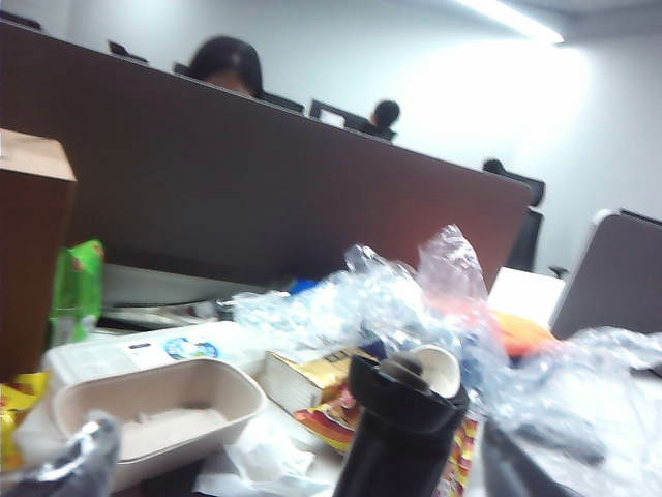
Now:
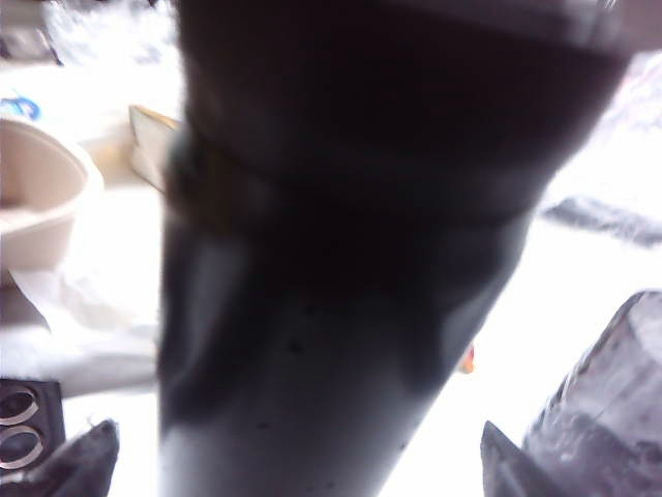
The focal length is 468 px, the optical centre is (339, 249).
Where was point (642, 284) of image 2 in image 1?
[588, 494]
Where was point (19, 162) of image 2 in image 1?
[217, 383]
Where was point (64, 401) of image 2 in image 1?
out of view
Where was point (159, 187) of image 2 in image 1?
[273, 399]
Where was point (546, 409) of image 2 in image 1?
out of view
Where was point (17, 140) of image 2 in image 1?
[220, 372]
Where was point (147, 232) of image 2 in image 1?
[272, 427]
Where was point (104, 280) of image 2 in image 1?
[263, 452]
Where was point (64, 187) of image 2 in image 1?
[242, 400]
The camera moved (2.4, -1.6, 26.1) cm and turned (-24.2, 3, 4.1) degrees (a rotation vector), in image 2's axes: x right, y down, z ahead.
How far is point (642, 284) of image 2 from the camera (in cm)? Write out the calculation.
Same point in image 1: (588, 494)
Lens distortion: small
With the camera's turn undone = (588, 494) rotated by (24.2, -3, -4.1) degrees = (541, 260)
Disparity in x = 541 − 642 = -101 px
Pixels from centre = 541 − 339 = 202 px
Depth = (focal length × move right − pixels from centre × move ahead) / disparity = (468 × 2.4 − 202 × 26.1) / (-101) = (1123.2 − 5272.2) / (-101) = -4149 / (-101) = 41.1 cm
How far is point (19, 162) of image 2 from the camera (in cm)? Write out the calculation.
Same point in image 1: (217, 383)
Lens distortion: small
With the camera's turn undone = (217, 383) rotated by (24.2, -3, -4.1) degrees = (197, 191)
Disparity in x = 197 − 19 = 178 px
Pixels from centre = 197 − 339 = -142 px
Depth = (focal length × move right − pixels from centre × move ahead) / disparity = (468 × 2.4 − (-142) × 26.1) / 178 = (1123.2 − (-3706.2)) / 178 = 4829.4 / 178 = 27.1 cm
